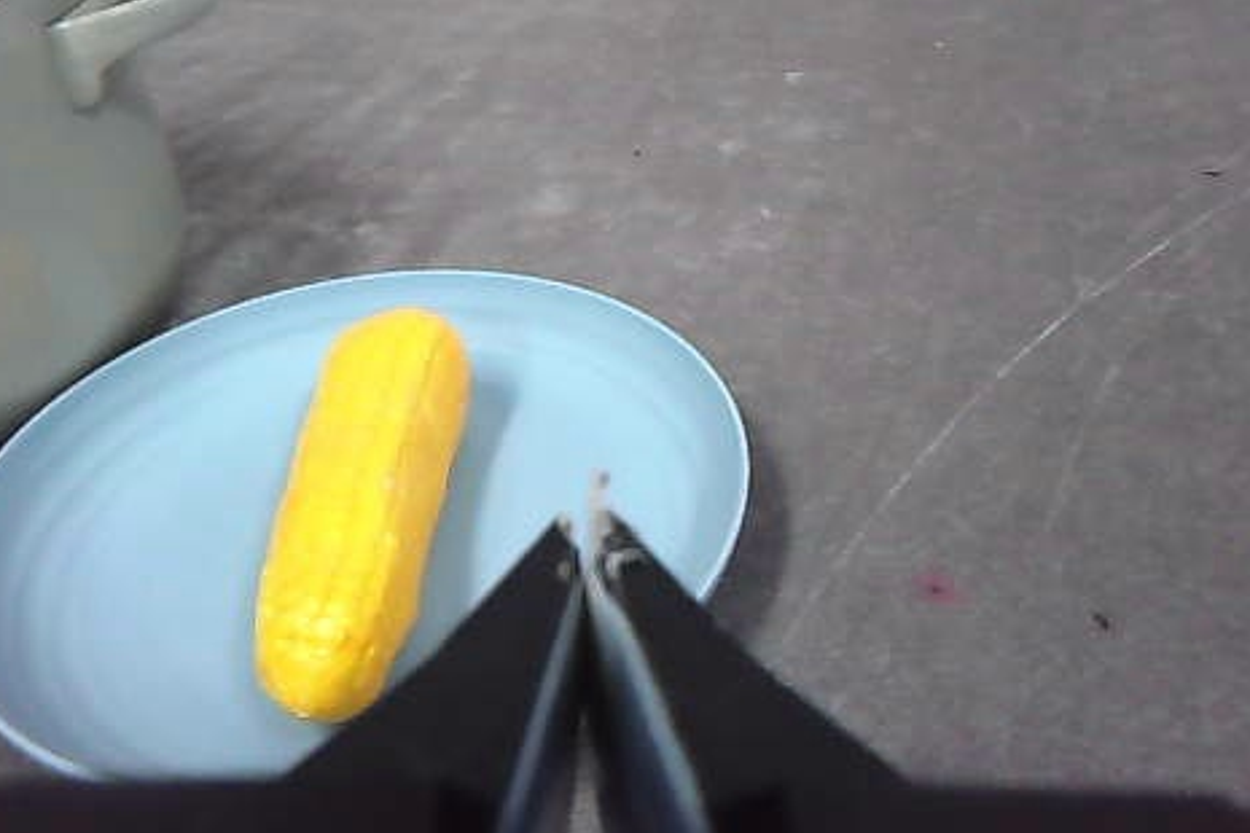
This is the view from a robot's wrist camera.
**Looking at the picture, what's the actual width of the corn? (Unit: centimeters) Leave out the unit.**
3.7

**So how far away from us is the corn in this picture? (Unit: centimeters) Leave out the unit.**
27.7

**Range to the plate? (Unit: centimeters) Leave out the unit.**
31.4

